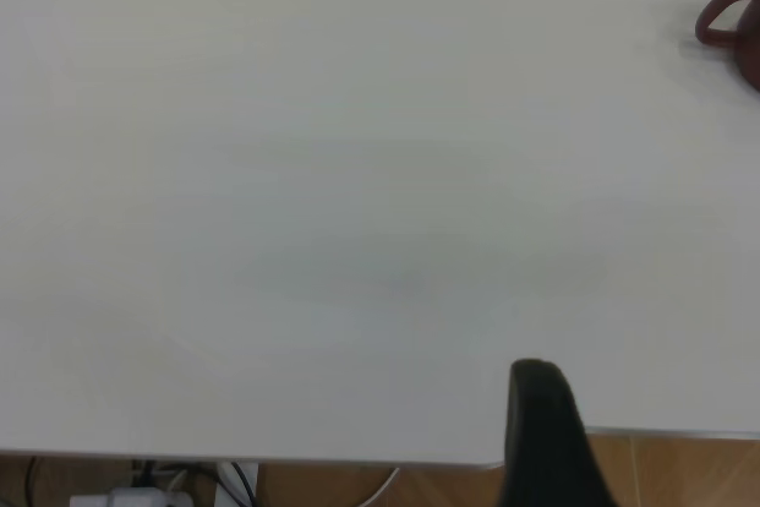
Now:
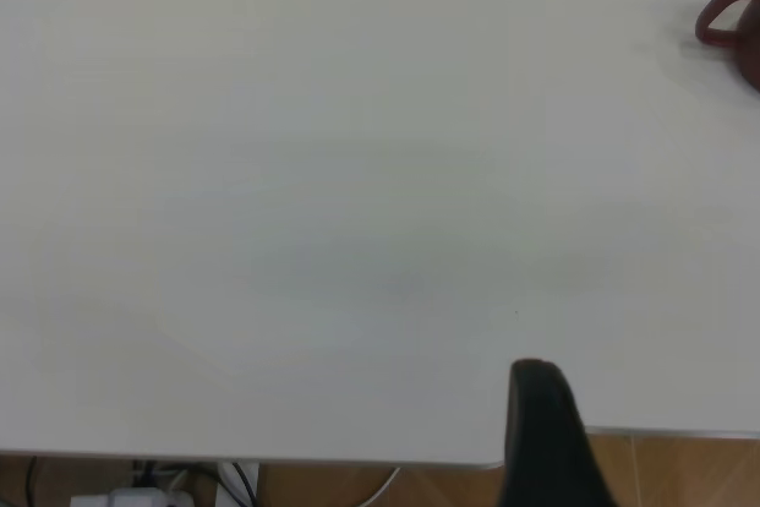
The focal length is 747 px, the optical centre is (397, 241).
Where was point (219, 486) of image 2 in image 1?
[218, 486]
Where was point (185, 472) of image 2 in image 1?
[184, 472]
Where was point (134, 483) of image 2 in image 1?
[133, 482]
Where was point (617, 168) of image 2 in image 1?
[616, 168]
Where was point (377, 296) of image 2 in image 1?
[376, 296]
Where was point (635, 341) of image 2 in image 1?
[635, 341]
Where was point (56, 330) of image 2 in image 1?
[55, 329]
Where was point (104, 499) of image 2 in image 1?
[104, 498]
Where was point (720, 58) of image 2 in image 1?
[719, 57]
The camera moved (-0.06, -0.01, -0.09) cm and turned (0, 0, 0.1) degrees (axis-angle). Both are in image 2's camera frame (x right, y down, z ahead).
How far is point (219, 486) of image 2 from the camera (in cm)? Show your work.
In image 1: (218, 486)
Lens distortion: small
Corrected for the turn = (218, 486) rotated by (0, 0, -0.1) degrees = (218, 486)
Shift in x = 218 - 219 = -1 px, too small to triangulate
Estimated depth ≈ 161.5 cm
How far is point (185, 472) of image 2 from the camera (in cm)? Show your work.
In image 1: (184, 472)
Lens distortion: small
Corrected for the turn = (184, 472) rotated by (0, 0, -0.1) degrees = (184, 472)
Shift in x = 184 - 185 = -1 px, too small to triangulate
Estimated depth ≈ 167.8 cm
